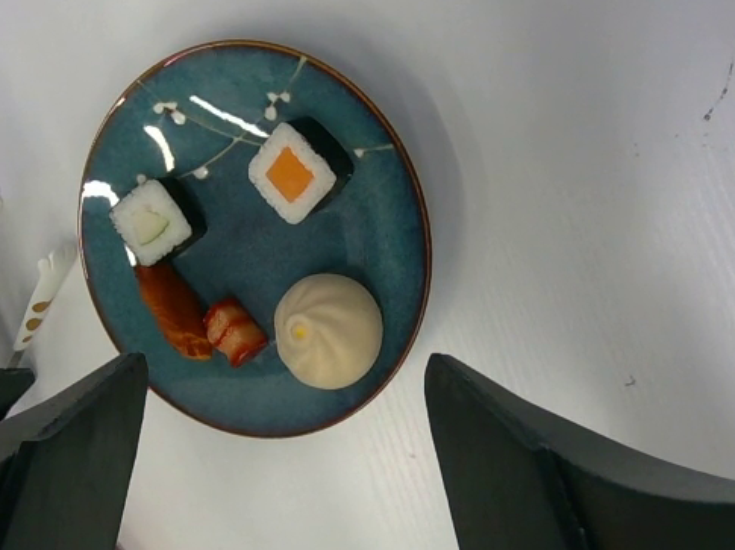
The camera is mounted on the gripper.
If the dark teal plate at (202,108) swapped spots with whatever lies at the centre of the frame, would the centre item head right or left?

left

To tow the dark teal plate at (202,108) further from the centre of the photo, which side of it should the rope be tied to, right or left?

left

To fill a windowsill from end to end, which would you need a smaller number of, the dark teal plate at (202,108) or the food at (326,317)?

the dark teal plate

If the camera can't move and both are equally far away, which of the food at (326,317) or the dark teal plate at (202,108) would need a more telephoto setting to fill the picture?

the food

